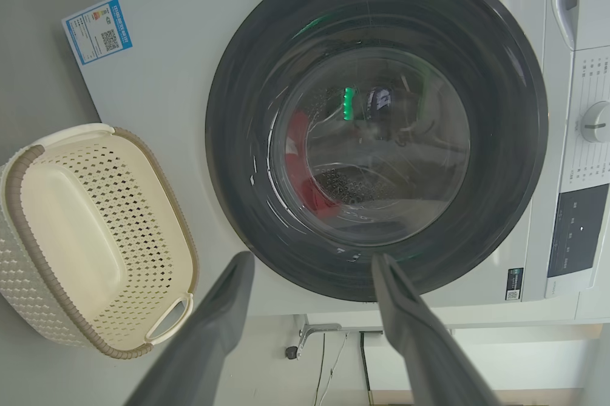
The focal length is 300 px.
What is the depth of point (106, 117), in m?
0.46
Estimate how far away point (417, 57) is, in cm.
39.5
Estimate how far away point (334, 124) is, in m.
0.49
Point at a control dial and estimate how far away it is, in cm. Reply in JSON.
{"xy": [604, 122], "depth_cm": 33.7}
